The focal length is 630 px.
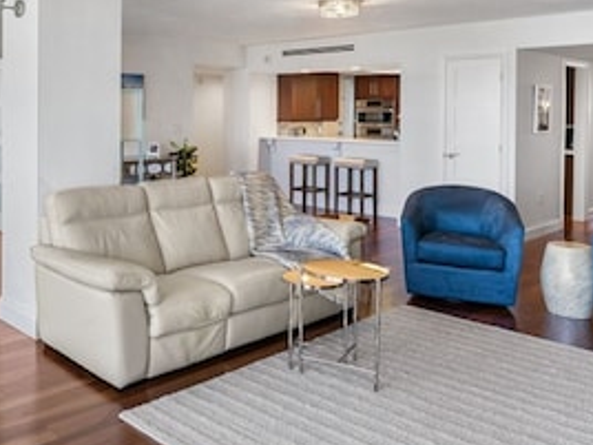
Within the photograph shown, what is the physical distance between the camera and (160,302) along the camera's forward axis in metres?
3.27

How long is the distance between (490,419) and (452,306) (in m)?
1.92

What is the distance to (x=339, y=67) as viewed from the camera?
8.51 meters

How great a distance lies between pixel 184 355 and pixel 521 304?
2909 millimetres

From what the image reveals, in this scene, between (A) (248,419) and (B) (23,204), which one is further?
(B) (23,204)

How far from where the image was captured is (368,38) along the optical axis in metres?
8.25

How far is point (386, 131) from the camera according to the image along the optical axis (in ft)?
35.3

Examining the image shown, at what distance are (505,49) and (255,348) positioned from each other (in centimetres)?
503

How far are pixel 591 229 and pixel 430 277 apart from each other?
181 inches

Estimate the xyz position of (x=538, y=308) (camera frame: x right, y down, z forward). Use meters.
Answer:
(1.66, 0.57, 5.26)

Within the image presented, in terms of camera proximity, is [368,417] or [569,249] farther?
[569,249]

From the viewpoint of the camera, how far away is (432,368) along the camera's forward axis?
12.8 feet

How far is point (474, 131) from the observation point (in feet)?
25.7

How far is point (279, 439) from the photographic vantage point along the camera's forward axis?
290cm

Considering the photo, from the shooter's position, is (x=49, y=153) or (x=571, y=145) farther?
(x=571, y=145)

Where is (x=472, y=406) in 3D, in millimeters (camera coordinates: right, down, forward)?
(775, 843, 3445)

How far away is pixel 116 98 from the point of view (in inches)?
158

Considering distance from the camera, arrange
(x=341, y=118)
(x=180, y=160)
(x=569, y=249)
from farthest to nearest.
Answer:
(x=341, y=118)
(x=180, y=160)
(x=569, y=249)

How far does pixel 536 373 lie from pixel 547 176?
16.6ft

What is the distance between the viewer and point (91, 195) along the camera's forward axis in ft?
12.0

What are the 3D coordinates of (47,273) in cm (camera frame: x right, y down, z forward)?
(-141, 30, 343)

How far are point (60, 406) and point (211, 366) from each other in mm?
903

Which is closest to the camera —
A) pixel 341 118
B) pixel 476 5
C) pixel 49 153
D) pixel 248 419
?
pixel 248 419
